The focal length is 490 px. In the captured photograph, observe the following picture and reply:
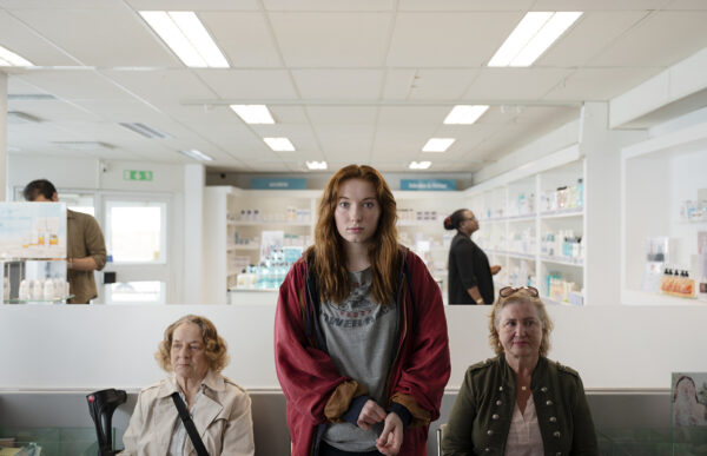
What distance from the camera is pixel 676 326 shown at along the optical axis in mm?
2564

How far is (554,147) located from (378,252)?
486 centimetres

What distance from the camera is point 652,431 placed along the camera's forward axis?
6.98ft

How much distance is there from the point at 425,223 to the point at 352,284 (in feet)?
26.0

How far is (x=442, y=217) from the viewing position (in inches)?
371

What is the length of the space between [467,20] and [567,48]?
33.5 inches

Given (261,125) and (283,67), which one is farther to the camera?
(261,125)

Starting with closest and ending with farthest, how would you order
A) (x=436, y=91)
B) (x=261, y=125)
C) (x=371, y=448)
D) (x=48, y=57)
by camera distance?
(x=371, y=448) < (x=48, y=57) < (x=436, y=91) < (x=261, y=125)

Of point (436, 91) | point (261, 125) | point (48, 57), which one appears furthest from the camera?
point (261, 125)

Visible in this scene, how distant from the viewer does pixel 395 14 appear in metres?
2.80

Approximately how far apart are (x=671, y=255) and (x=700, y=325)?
166 centimetres

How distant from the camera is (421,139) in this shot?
6.47 metres

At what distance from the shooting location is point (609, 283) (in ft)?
14.5

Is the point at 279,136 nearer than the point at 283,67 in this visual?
No

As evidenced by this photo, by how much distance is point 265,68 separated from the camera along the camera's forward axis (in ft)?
12.2

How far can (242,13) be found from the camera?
2.80 metres

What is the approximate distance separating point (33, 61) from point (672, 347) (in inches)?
180

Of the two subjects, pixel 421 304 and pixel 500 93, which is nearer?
pixel 421 304

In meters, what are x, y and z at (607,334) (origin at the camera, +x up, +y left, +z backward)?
(-0.55, -1.32, -2.56)

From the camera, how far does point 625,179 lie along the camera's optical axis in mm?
4207

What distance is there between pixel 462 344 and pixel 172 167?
7.74m

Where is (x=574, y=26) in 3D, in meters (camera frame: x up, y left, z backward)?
(1.20, -1.32, -2.94)

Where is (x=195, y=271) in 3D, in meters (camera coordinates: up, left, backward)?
(-0.78, 2.83, -8.81)
